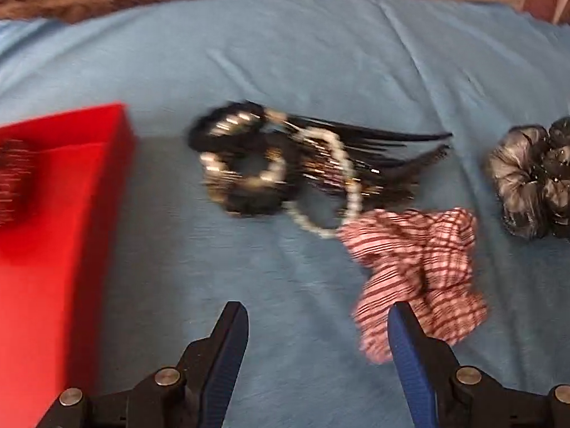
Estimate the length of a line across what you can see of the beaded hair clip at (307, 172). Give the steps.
Physical span: about 13.6 cm
Edge pixels: (200, 155), (415, 190)
Span in the image = sqrt((415 - 200)^2 + (190 - 155)^2) = 218 px
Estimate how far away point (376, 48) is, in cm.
29.8
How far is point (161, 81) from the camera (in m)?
0.252
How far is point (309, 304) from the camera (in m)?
0.173
